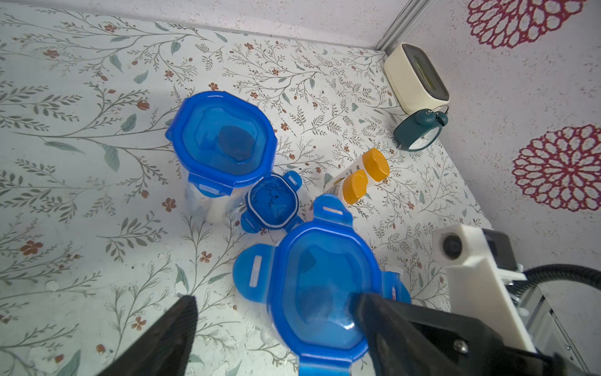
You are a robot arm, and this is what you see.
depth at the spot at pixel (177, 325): 0.08 m
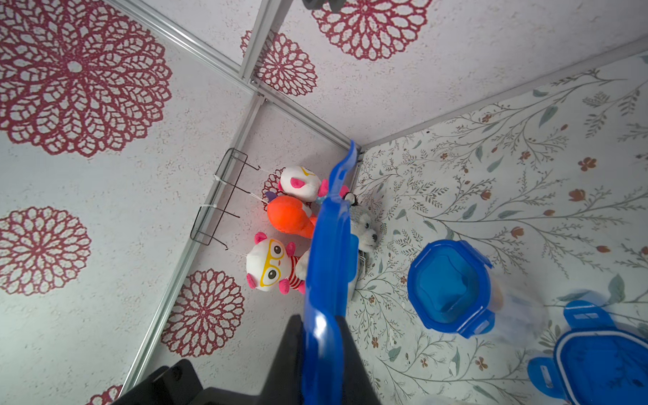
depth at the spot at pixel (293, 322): 0.09 m
